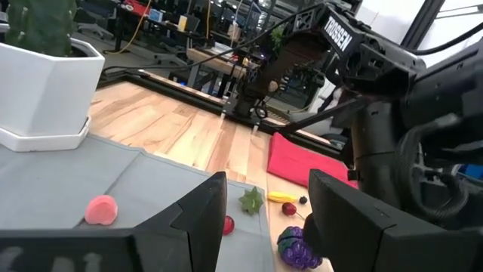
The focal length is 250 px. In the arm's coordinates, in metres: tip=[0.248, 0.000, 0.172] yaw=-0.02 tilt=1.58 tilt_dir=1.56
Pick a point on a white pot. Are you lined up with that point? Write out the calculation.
White pot: at (45, 83)
Going straight down, the gripper lands: below the picture
Offset right in the picture ≈ -0.241 m
Offset up in the picture ≈ 0.199 m
Picture right, in the arm's axes = (cos(yaw), sin(yaw)) = (cos(-0.02), sin(-0.02)) = (1.000, -0.020)
Picture up, in the arm's axes = (-sin(yaw), cos(yaw)) = (0.020, 1.000)
Move = offset right × picture right + offset up × picture up = -0.241 × (1.000, -0.020) + 0.199 × (0.020, 1.000) = (-0.237, 0.204) m
New position = tip + move = (0.248, 0.000) + (-0.237, 0.204) = (0.011, 0.204) m
Length of the move = √((-0.237)² + 0.204²) = 0.313 m
Lined up (within 0.02 m)? 0.313 ≥ 0.02, so no
